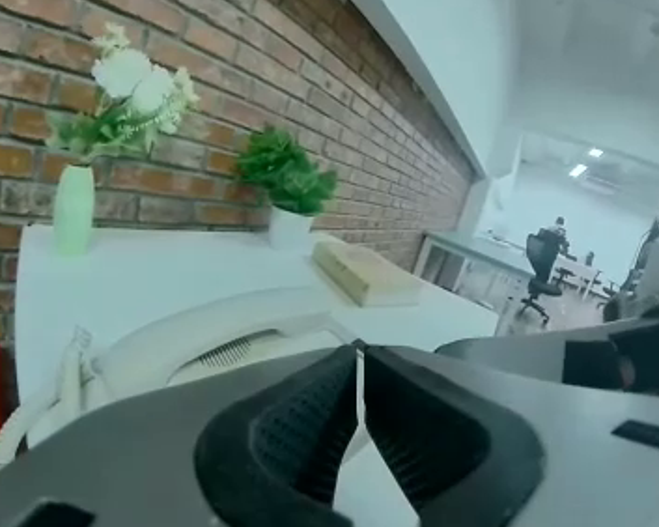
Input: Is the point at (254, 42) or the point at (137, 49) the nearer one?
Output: The point at (137, 49)
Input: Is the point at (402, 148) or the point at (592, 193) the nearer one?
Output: The point at (402, 148)
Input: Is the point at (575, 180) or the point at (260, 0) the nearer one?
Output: The point at (260, 0)
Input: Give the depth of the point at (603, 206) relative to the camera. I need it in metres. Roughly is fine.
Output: 3.76 m
